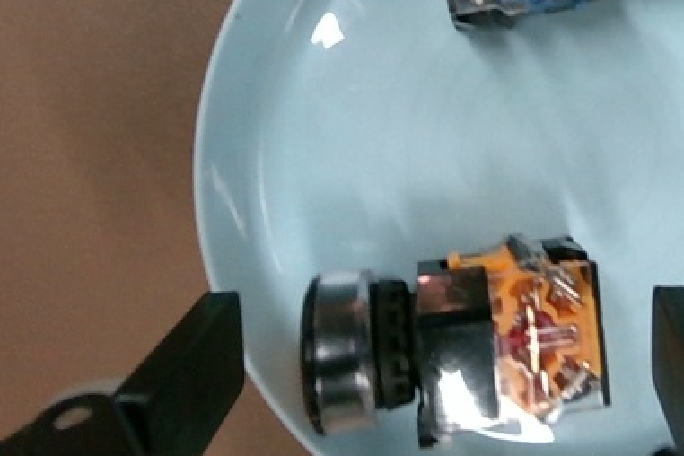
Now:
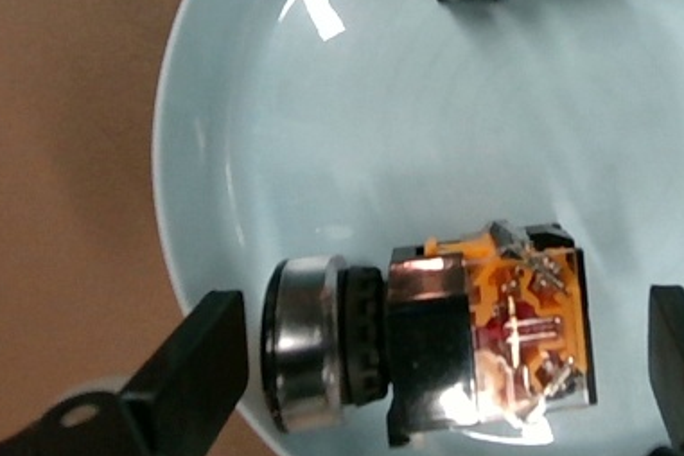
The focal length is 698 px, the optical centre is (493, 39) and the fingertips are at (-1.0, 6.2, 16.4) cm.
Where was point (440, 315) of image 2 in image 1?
[466, 325]
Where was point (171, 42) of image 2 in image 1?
[209, 74]
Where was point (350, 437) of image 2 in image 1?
[383, 438]
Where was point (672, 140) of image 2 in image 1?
[676, 157]
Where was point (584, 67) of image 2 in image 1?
[594, 88]
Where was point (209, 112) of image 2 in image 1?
[243, 137]
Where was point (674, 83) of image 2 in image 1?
[678, 103]
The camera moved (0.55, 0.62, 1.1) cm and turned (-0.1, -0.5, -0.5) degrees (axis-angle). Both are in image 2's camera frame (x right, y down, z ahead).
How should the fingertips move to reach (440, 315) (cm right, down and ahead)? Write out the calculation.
Same point in image 1: (466, 325)
Lens distortion: small
Without the rotation = (466, 325) rotated by (0.1, 0.5, 0.5) degrees = (470, 323)
Disparity in x = 470 - 440 = 30 px
Pixels from centre = 470 - 493 = -23 px
Depth = (focal length * move right - pixels from centre * move ahead) / disparity = (698 * 0.55 - (-23) * 1.1) / 30 = (383.9 - (-25.3)) / 30 = 409.2 / 30 = 13.6 cm
Right of the camera = (x - centre x) * depth / focal length = (440 - 493) * 13.6 / 698 = -1.0 cm
Down from the camera = (y - centre y) * depth / focal length = (315 - 39) * 13.6 / 698 = 5.4 cm
Offset = (right, down, depth) - fingertips = (-1.0, 5.4, 13.6) - (-1.0, 6.2, 16.4) = (0.0, -0.8, -2.8) cm
Between the fingers? maybe
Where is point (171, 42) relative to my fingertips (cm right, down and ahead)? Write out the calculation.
Same point in image 1: (209, 74)
Lens distortion: small
Without the rotation = (209, 74) rotated by (0.1, 0.5, 0.5) degrees = (216, 70)
Disparity in x = 216 - 171 = 45 px
Pixels from centre = 216 - 493 = -277 px
Depth = (focal length * move right - pixels from centre * move ahead) / disparity = (698 * 0.55 - (-277) * 1.1) / 45 = (383.9 - (-304.7)) / 45 = 688.6 / 45 = 15.3 cm
Right of the camera = (x - centre x) * depth / focal length = (171 - 493) * 15.3 / 698 = -7.1 cm
Down from the camera = (y - centre y) * depth / focal length = (42 - 39) * 15.3 / 698 = 0.1 cm
Offset = (right, down, depth) - fingertips = (-7.1, 0.1, 15.3) - (-1.0, 6.2, 16.4) = (-6.1, -6.1, -1.1) cm
Between the fingers? no
